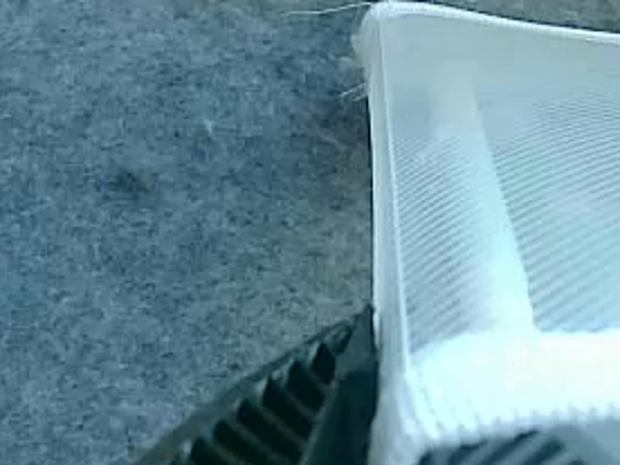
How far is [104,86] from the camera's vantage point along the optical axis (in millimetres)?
313

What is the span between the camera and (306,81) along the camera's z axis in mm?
318

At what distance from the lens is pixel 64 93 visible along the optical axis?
311 millimetres

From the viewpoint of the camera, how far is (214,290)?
0.285 meters

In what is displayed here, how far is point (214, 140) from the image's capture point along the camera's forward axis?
0.307 metres

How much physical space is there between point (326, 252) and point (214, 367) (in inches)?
1.78

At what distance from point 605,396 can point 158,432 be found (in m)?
0.178

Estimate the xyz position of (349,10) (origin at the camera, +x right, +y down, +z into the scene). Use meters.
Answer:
(0.013, -0.073, 0.332)

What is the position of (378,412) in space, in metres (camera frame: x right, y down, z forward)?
(0.008, 0.021, 0.121)

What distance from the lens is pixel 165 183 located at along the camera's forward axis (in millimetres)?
299

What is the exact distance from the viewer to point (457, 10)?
33.3 cm

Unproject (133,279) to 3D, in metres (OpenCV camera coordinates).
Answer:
(-0.048, 0.013, 0.285)

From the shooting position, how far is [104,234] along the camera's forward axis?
0.955 ft

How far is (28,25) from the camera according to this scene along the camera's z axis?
12.69 inches
